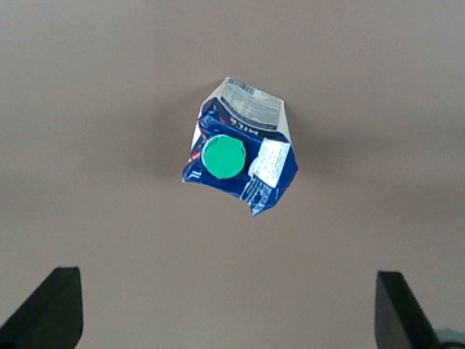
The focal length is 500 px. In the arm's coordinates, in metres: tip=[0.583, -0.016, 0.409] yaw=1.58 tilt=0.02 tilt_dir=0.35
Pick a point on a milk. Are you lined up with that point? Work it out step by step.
Milk: pixel (240, 148)
Spot straight below the gripper: (247, 140)
Gap right in the image ≈ -0.005 m
Gap up in the image ≈ -0.005 m
Image right, in the arm's axes = (cos(yaw), sin(yaw)) = (cos(1.58), sin(1.58)) = (-0.009, 1.000)
Image up, in the arm's axes = (-sin(yaw), cos(yaw)) = (-1.000, -0.009)
Move = gap right · image right + gap up · image up = -0.005 · (-0.009, 1.000) + (-0.005) · (-1.000, -0.009) = (0.005, -0.005) m
Target = tip + move = (0.583, -0.016) + (0.005, -0.005) = (0.588, -0.021) m
Distance to move = √(0.005² + (-0.005)²) = 0.007 m
Lined up (within 0.02 m)? 0.007 < 0.02, so yes
